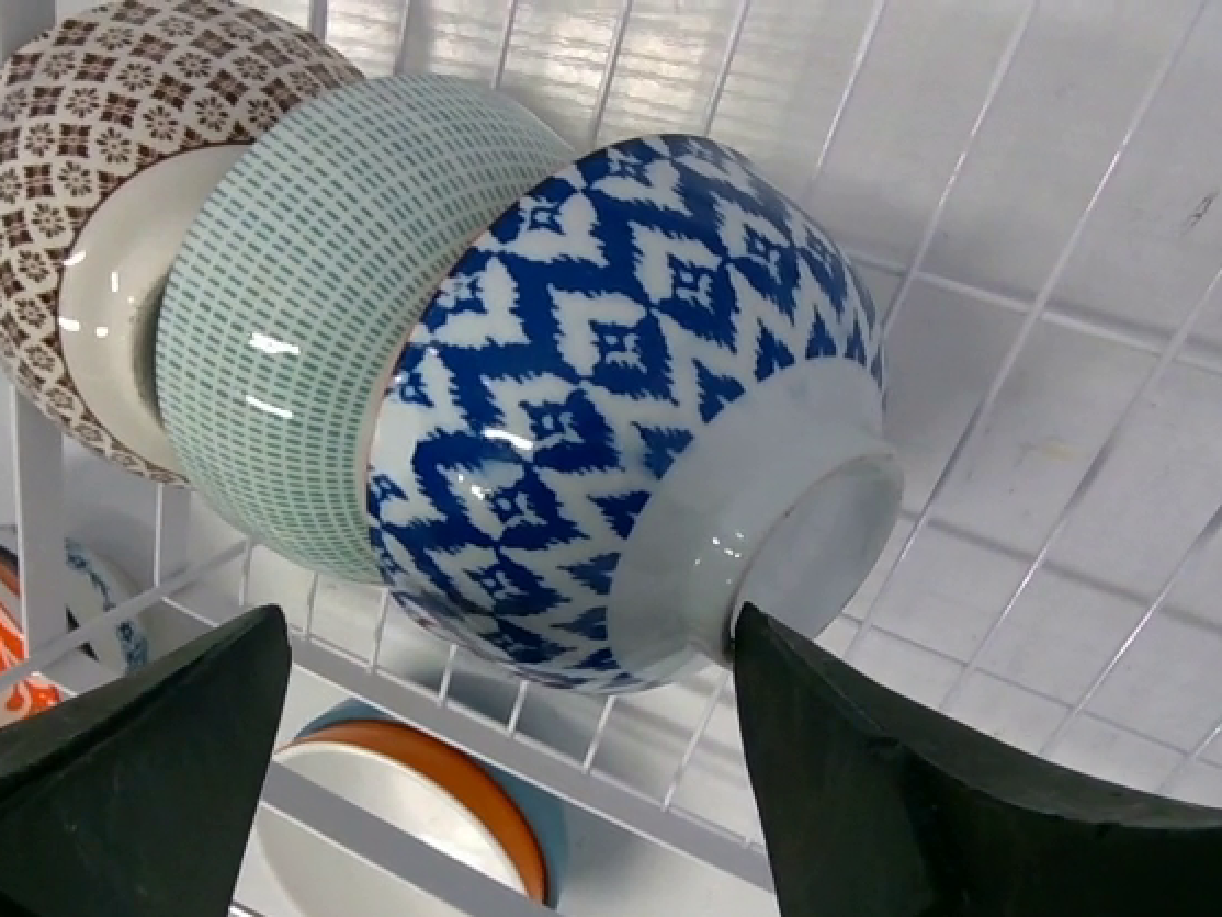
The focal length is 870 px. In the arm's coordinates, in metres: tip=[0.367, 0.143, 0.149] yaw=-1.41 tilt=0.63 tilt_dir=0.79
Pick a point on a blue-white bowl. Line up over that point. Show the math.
Blue-white bowl: at (630, 398)
Going straight down, the gripper lands at: (507, 627)
Offset right in the image: about 0.020 m
Offset up in the image: about 0.041 m
Image right, in the arm's axes = (cos(yaw), sin(yaw)) = (cos(-1.41), sin(-1.41)) = (0.160, -0.987)
Image up, in the arm's axes = (-sin(yaw), cos(yaw)) = (0.987, 0.160)
Move = offset right * image right + offset up * image up = 0.020 * (0.160, -0.987) + 0.041 * (0.987, 0.160) = (0.044, -0.013) m
Target = tip + move = (0.367, 0.143) + (0.044, -0.013) = (0.411, 0.130) m
Distance to move = sqrt(0.044^2 + (-0.013)^2) = 0.046 m
Lined up already (within 0.02 m)? 0.046 >= 0.02, so no
